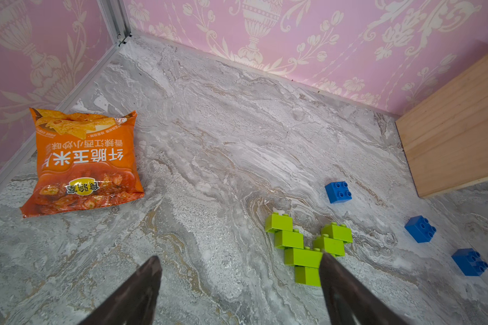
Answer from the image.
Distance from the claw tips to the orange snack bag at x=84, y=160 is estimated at 24.7 cm.
